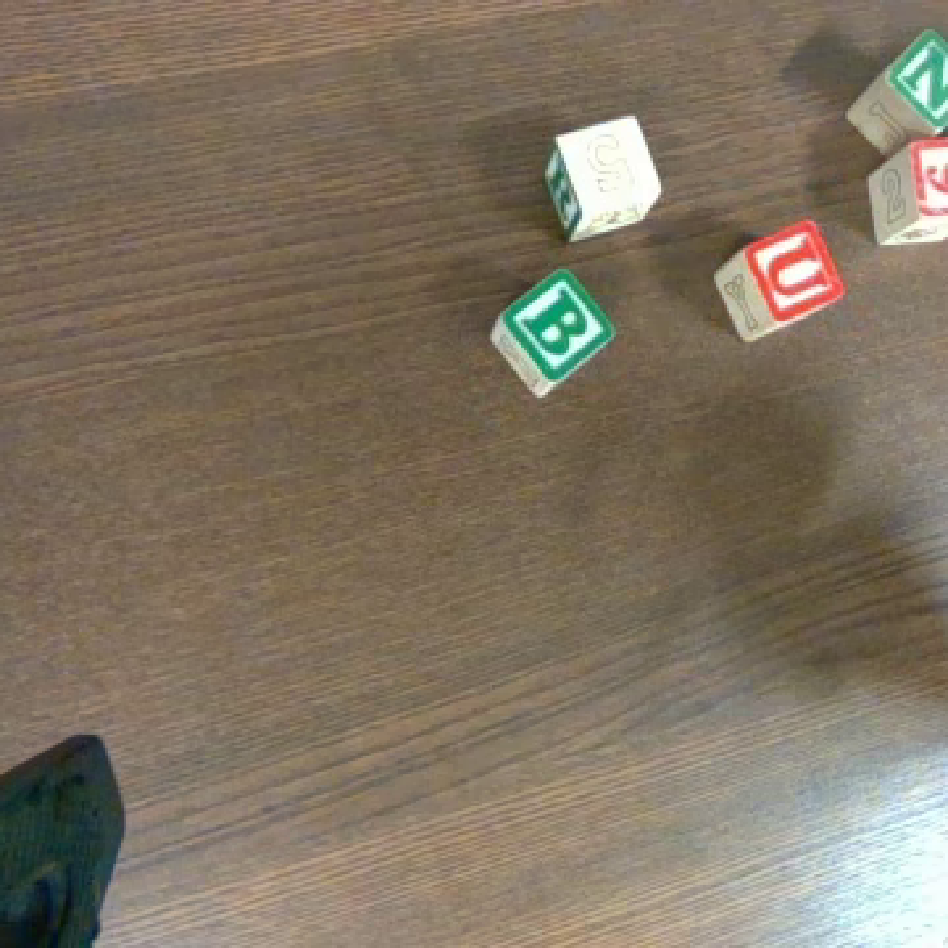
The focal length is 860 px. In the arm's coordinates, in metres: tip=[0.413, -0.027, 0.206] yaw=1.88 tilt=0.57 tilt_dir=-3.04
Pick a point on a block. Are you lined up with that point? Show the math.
Block: pixel (604, 175)
Going straight down, the gripper lands at: (464, 630)
Gap right in the image ≈ 0.044 m
Gap up in the image ≈ 0.159 m
Image right, in the arm's axes = (cos(yaw), sin(yaw)) = (cos(1.88), sin(1.88)) = (-0.304, 0.953)
Image up, in the arm's axes = (-sin(yaw), cos(yaw)) = (-0.953, -0.304)
Move = gap right × image right + gap up × image up = 0.044 × (-0.304, 0.953) + 0.159 × (-0.953, -0.304) = (-0.165, -0.006) m
Goal = tip + move = (0.413, -0.027) + (-0.165, -0.006) = (0.248, -0.033) m
Distance to move = √((-0.165)² + (-0.006)²) = 0.165 m
Lined up (within 0.02 m)? 0.165 ≥ 0.02, so no
